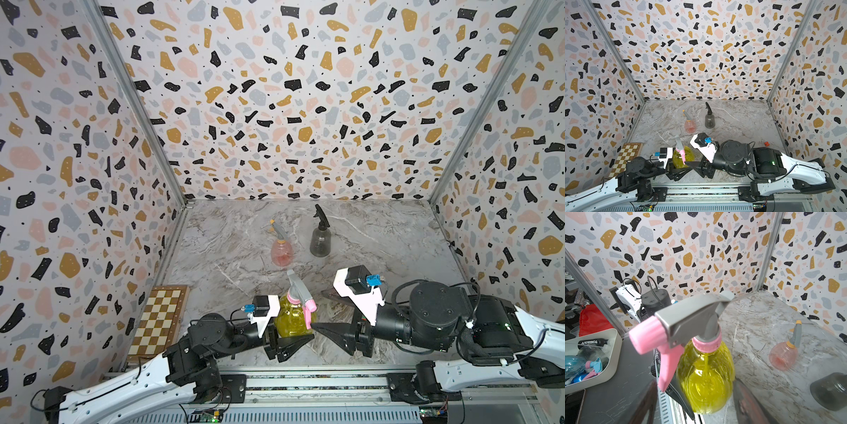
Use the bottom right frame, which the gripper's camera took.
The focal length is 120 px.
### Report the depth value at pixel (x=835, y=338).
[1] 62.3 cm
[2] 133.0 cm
1

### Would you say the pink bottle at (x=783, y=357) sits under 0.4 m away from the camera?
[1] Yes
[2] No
2

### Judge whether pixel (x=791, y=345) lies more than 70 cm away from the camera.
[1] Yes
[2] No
2

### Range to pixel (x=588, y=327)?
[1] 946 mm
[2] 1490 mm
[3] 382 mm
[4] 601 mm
4

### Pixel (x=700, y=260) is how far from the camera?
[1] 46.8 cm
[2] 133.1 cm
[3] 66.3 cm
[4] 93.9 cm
3

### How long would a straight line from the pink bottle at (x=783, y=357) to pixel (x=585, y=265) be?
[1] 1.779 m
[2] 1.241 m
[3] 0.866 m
3

